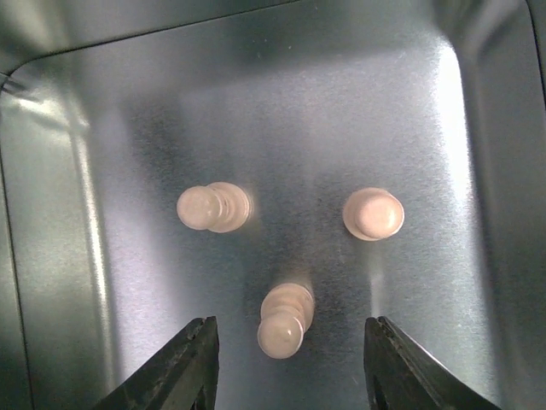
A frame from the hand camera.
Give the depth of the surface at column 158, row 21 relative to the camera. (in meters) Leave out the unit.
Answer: 0.122
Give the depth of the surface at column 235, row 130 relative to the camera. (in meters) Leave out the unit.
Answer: 0.122
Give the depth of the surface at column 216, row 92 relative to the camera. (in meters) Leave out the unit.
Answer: 0.123
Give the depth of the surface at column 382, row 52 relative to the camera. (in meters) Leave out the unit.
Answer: 0.114
